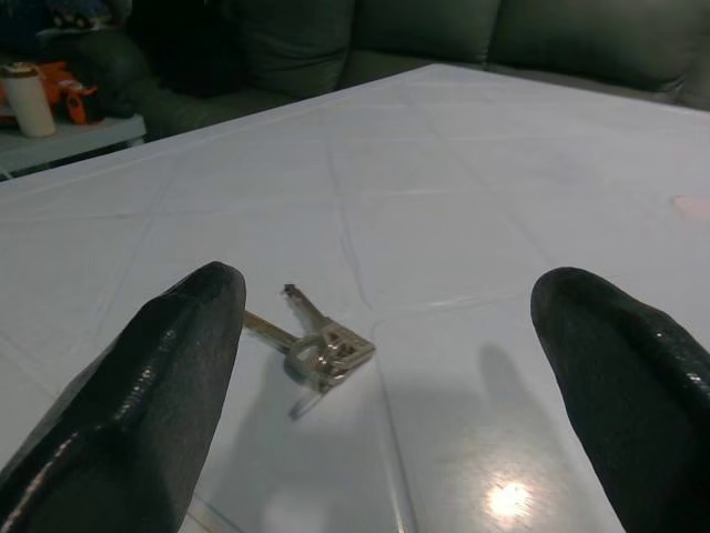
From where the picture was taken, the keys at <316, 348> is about 18.0cm away.
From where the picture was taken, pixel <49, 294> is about 19.6cm away.
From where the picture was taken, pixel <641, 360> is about 6.7cm away.
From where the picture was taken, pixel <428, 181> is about 33.9cm away.
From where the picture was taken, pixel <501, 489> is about 13.8cm away.
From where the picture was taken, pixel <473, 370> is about 17.8cm away.
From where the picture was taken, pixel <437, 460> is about 14.5cm away.
